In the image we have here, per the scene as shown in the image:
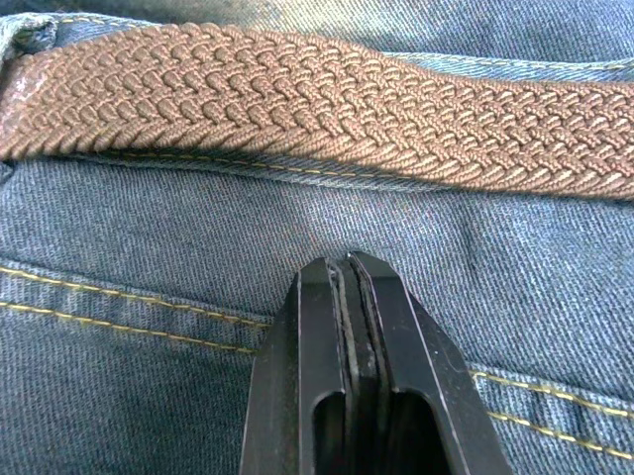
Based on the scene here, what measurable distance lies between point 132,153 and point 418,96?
0.241 feet

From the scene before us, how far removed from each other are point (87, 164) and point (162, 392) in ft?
0.202

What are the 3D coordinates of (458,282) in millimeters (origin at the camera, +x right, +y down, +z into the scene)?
(34, 12, 93)

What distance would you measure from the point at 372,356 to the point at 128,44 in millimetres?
93

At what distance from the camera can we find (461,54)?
4.48 inches

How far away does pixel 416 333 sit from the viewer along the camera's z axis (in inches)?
2.58

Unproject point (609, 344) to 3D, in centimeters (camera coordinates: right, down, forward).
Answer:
(6.3, 2.4, 8.2)

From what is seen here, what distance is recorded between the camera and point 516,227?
0.095 metres

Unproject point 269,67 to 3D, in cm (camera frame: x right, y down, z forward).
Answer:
(-1.1, -3.9, 9.2)

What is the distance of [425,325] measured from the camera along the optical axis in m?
0.068

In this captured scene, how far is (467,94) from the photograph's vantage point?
0.098m

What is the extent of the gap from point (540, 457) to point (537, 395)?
1.2cm

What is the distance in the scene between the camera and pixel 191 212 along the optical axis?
0.327 ft

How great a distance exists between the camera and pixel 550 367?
0.083 metres

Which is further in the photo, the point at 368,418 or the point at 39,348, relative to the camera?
the point at 39,348

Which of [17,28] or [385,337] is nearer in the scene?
[385,337]

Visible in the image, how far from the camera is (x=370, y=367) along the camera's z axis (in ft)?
0.203

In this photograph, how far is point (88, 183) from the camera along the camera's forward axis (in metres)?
0.100

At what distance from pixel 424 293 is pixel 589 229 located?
45 millimetres

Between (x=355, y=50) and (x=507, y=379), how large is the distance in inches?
3.27
